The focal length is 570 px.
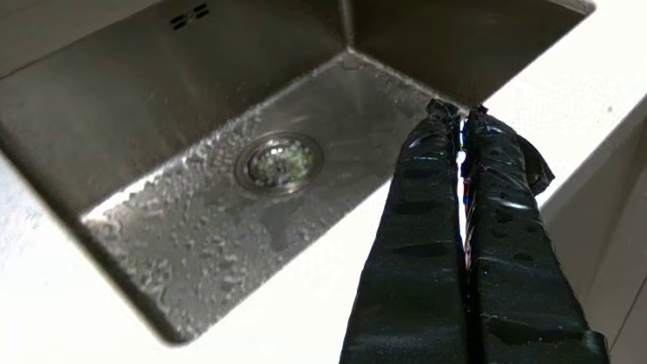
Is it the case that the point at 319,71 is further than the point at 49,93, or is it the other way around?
the point at 319,71

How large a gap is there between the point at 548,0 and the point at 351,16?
1.025 feet

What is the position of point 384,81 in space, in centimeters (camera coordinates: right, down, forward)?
(8.5, -14.1, 78.5)

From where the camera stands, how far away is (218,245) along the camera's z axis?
65.4cm

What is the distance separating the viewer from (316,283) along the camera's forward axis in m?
0.36

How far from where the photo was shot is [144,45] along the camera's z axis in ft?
2.10

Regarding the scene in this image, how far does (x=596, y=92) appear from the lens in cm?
45.3

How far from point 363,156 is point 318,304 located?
379 mm

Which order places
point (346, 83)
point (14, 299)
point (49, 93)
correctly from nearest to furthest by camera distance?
point (14, 299), point (49, 93), point (346, 83)

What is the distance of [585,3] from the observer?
1.808 feet

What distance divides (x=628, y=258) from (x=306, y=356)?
561mm

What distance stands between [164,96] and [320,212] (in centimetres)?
22.4

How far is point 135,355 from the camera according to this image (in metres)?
0.36

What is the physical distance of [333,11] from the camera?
0.80m

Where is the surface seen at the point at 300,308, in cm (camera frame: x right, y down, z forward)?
(-1.3, 7.6, 35.1)

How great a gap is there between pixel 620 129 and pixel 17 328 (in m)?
0.45

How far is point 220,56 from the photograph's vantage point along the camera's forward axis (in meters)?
0.71

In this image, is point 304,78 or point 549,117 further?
point 304,78

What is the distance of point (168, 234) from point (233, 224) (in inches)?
2.88

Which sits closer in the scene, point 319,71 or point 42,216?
point 42,216

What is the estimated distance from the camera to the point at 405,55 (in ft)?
2.59

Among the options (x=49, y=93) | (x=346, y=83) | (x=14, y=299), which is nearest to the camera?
(x=14, y=299)

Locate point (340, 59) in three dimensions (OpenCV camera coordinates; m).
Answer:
(0.027, -0.181, 0.840)
